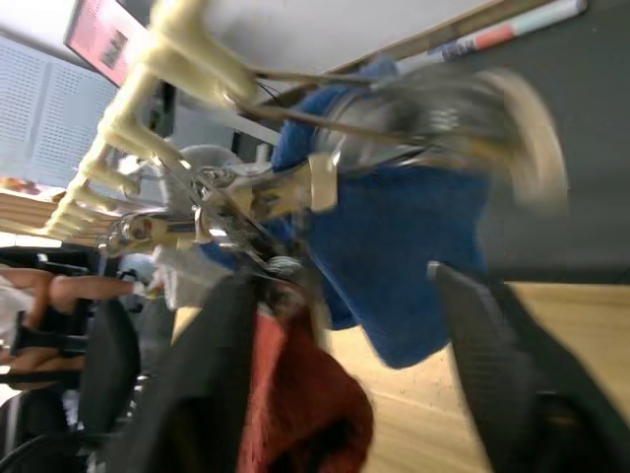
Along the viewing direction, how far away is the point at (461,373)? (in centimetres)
8
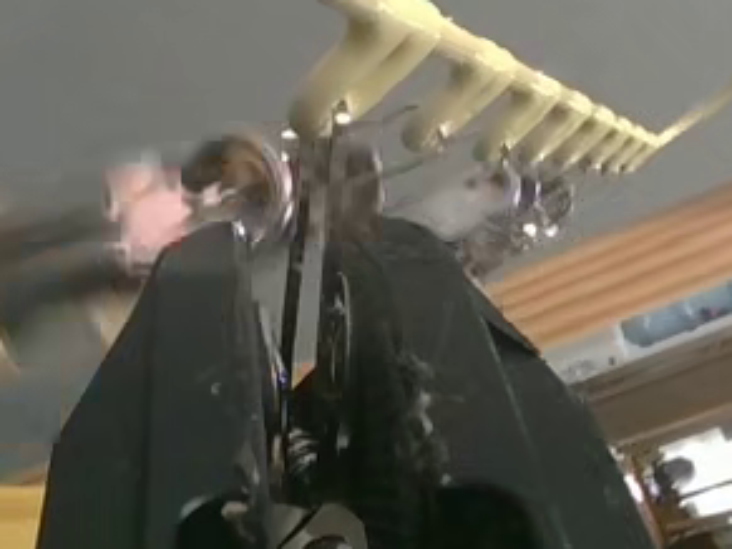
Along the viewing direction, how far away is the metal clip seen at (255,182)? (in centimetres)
11
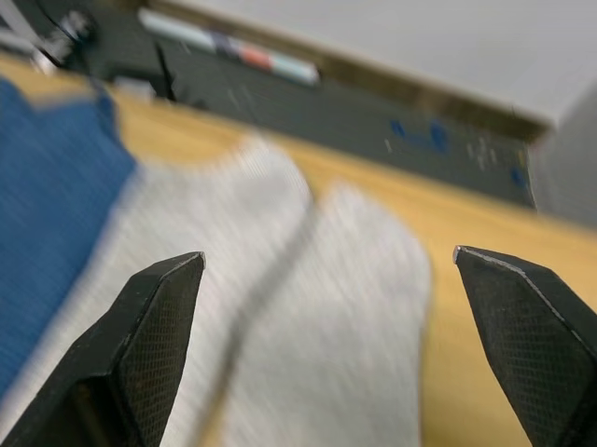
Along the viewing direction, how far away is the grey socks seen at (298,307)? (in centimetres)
19
